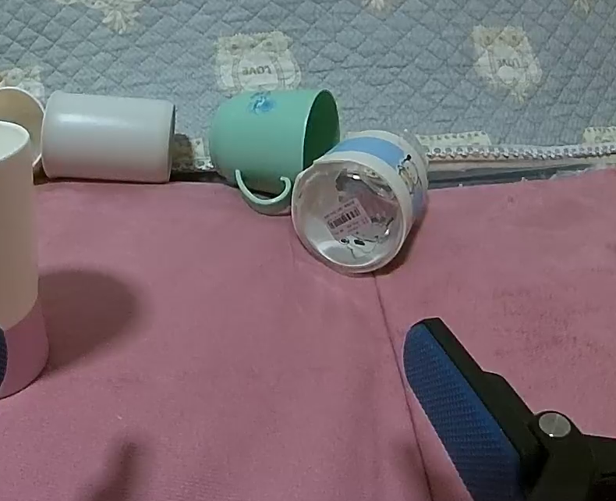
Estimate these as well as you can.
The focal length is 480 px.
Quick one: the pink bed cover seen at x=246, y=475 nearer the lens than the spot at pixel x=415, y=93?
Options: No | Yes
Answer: Yes
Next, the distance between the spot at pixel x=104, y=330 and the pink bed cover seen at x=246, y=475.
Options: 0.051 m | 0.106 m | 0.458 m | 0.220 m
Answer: 0.106 m
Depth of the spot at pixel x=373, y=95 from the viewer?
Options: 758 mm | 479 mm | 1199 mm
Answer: 479 mm
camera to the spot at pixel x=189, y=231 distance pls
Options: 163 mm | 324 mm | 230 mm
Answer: 324 mm
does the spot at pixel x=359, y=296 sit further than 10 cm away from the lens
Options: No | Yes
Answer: Yes
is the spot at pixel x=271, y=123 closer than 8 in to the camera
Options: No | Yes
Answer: No
